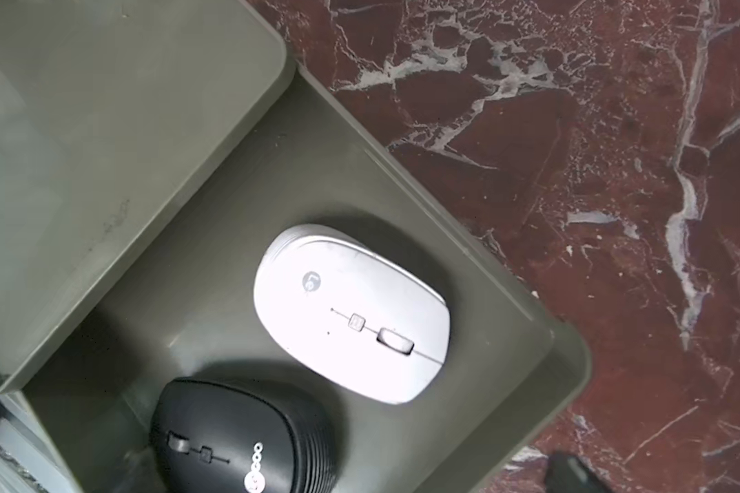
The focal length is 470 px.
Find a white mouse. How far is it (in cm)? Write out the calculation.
Pixel: (351, 314)
Opposite edges: (261, 262), (440, 368)
Size in pixels = sqrt((440 - 261)**2 + (368 - 262)**2) = 208 px
Physical size ~ 9.5 cm
Depth = focal length * physical size / size in pixels = 470 * 9.5 / 208 = 21.5 cm
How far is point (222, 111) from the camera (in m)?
0.198
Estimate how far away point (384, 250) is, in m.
0.244
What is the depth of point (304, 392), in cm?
23.8
